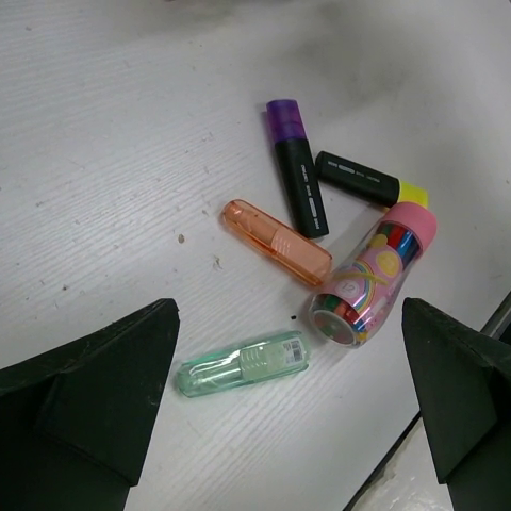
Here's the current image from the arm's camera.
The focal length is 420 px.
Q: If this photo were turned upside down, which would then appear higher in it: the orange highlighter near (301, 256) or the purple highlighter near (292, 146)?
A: the orange highlighter
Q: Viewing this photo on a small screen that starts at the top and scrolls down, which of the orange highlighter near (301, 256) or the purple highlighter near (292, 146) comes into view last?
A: the orange highlighter
